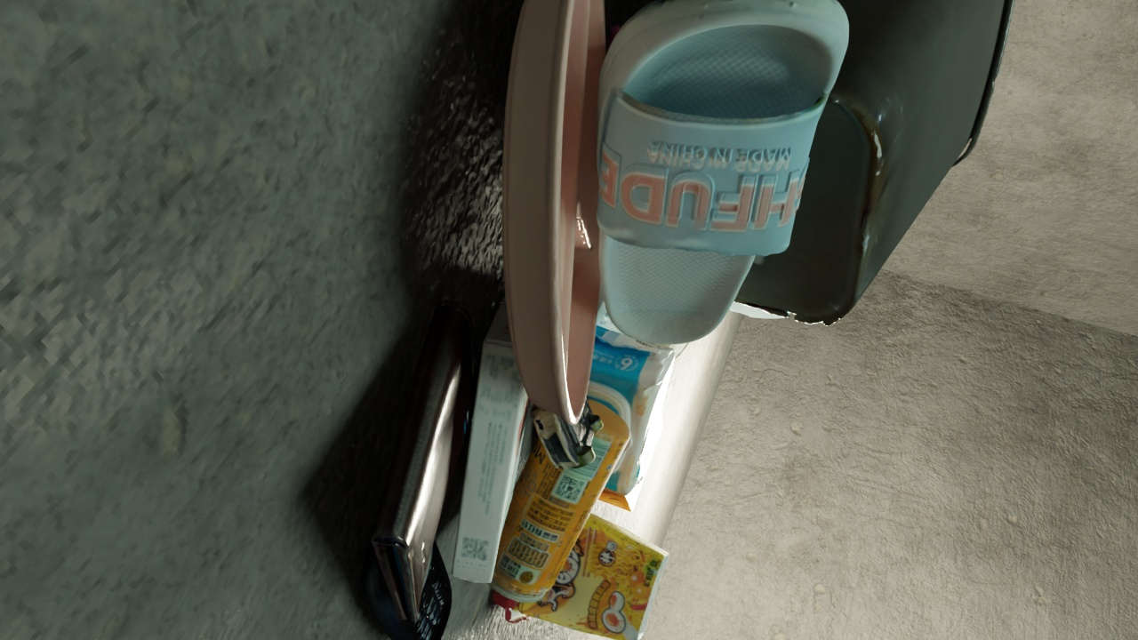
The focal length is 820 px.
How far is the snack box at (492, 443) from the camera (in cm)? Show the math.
Edges: (505, 305), (467, 580)
True span ≈ 16.4 cm
Apparent span = √((505 − 467)² + (580 − 305)²) = 278 px
Depth = focal length × true span / apparent span = 820 × 16.4 / 278 = 48.4 cm
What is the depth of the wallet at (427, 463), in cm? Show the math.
Edges: (462, 307), (391, 598)
True span ≈ 14.0 cm
Apparent span = √((462 − 391)² + (598 − 307)²) = 300 px
Depth = focal length × true span / apparent span = 820 × 14.0 / 300 = 38.3 cm
